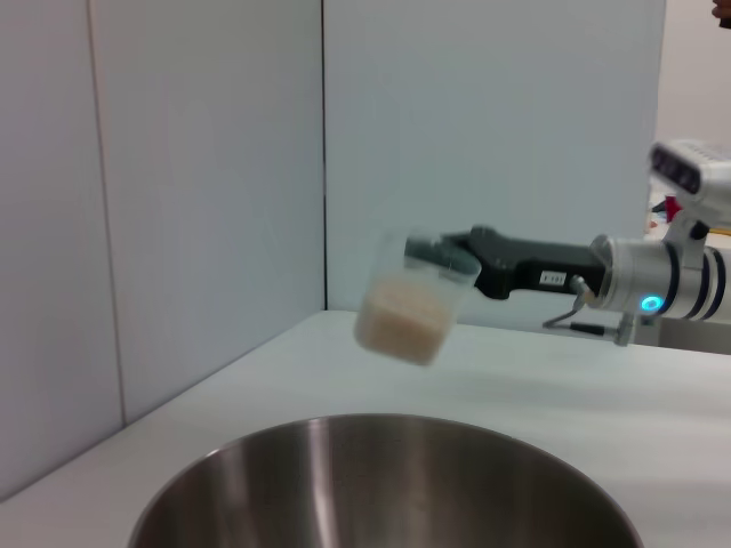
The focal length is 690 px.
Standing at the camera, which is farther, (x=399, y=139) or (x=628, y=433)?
(x=399, y=139)

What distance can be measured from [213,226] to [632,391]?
445 millimetres

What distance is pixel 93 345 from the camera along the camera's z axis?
0.568m

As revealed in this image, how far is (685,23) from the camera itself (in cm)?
223.1

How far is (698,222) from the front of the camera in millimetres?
516

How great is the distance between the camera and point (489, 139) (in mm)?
846

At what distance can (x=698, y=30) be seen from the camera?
87.46 inches

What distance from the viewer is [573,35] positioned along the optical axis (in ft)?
2.583

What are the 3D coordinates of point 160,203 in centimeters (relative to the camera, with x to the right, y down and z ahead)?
(-17.7, -6.6, 62.7)

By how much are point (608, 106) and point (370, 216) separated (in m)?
0.317

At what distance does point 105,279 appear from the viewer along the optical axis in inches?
22.56

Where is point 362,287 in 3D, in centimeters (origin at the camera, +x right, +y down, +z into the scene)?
(0.7, 1.4, 95.1)

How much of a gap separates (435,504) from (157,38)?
0.450 m

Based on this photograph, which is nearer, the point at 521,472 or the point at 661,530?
the point at 521,472

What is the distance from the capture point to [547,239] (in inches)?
33.36

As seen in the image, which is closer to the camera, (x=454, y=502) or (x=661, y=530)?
(x=454, y=502)

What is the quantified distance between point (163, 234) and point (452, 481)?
37.0 cm
